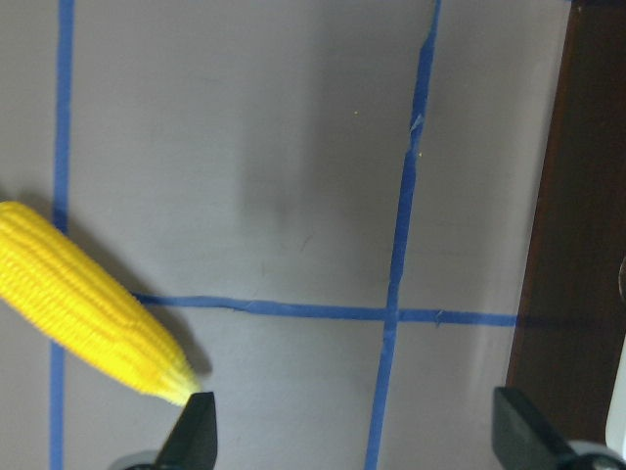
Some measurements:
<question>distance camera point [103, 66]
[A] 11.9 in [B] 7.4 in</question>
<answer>[A] 11.9 in</answer>
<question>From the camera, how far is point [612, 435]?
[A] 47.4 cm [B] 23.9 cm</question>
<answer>[B] 23.9 cm</answer>
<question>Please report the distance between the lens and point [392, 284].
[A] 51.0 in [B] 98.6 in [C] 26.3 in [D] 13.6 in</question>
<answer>[D] 13.6 in</answer>
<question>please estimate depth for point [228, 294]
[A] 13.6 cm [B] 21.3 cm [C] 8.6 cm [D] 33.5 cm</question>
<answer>[D] 33.5 cm</answer>
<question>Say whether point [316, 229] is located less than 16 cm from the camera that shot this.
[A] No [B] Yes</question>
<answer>[A] No</answer>
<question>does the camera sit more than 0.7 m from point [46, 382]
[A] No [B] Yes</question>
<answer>[A] No</answer>
